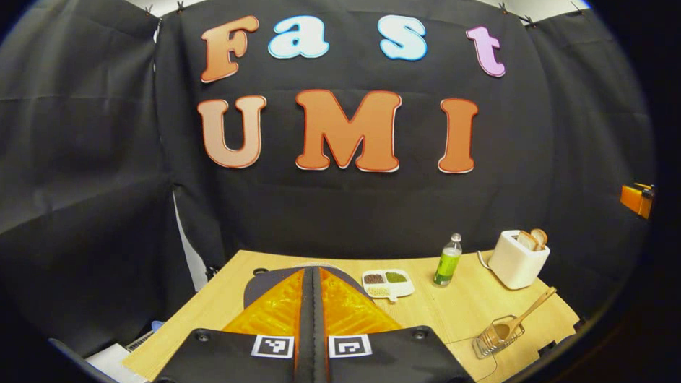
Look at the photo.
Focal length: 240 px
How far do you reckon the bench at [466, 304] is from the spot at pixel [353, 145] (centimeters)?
69.9 cm

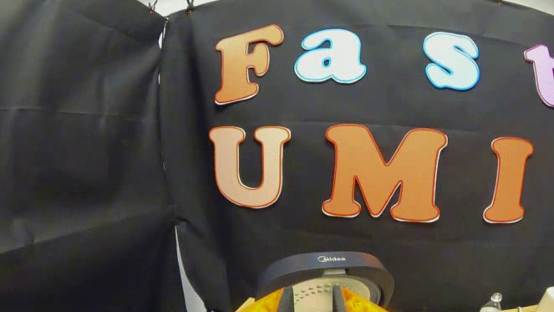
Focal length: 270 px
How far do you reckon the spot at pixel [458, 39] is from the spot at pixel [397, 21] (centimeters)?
21.7 cm

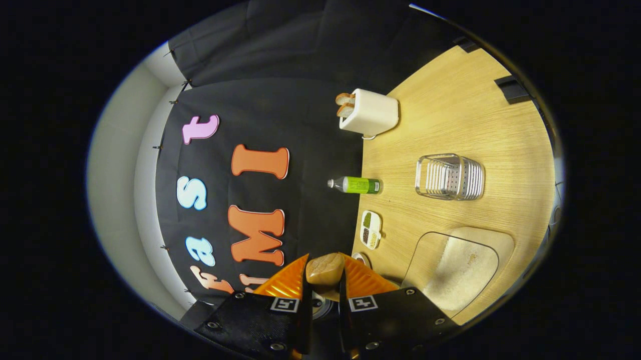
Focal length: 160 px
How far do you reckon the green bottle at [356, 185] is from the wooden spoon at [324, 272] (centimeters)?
48.4 cm

